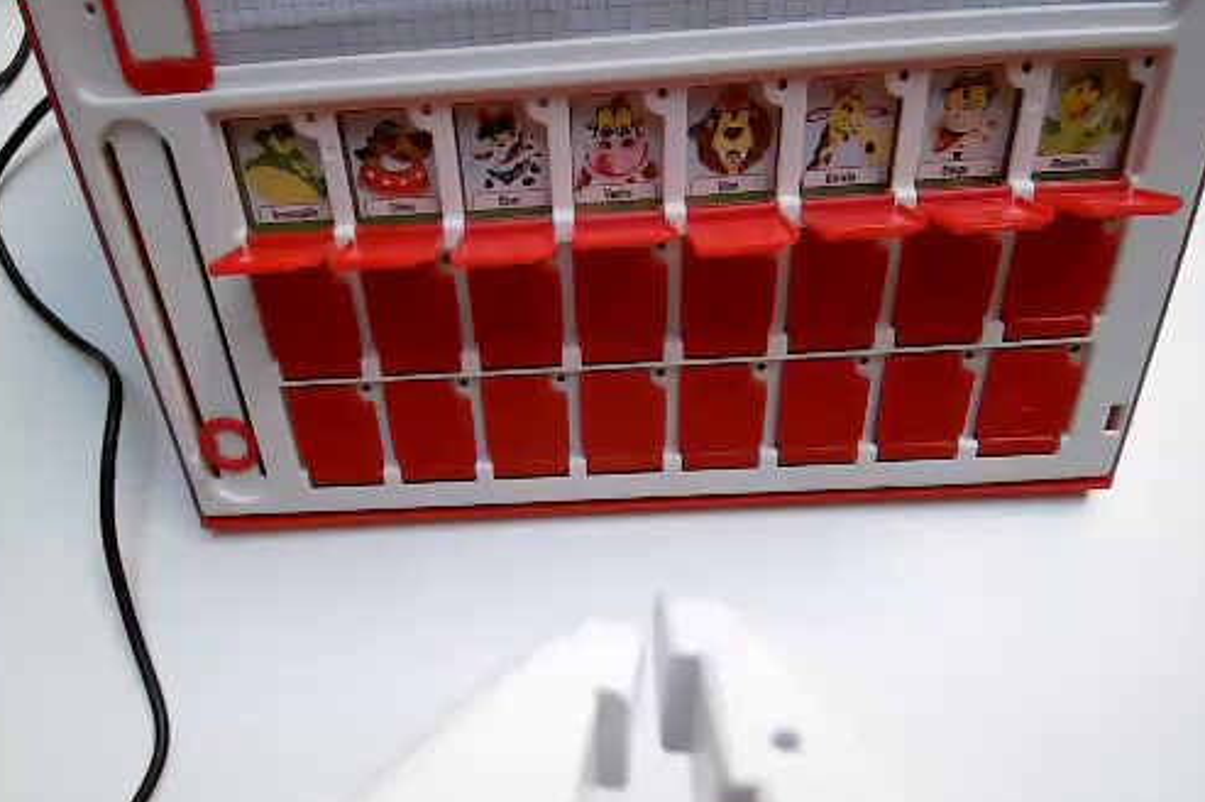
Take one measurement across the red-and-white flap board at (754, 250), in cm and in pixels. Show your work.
Actual size ≈ 30.8 cm
Edge pixels: (103, 250), (1184, 250)
Apparent size = 1184 - 103 = 1081 px
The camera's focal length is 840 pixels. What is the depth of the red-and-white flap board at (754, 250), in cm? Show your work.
Distance from the camera = focal length * actual size / apparent size = 840 * 30.8 / 1081 = 23.9 cm
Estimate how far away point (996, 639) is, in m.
0.275
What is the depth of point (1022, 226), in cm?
22.5
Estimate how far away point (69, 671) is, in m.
0.291
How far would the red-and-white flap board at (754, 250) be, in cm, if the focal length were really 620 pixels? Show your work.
Distance from the camera = focal length * actual size / apparent size = 620 * 30.8 / 1081 = 17.7 cm
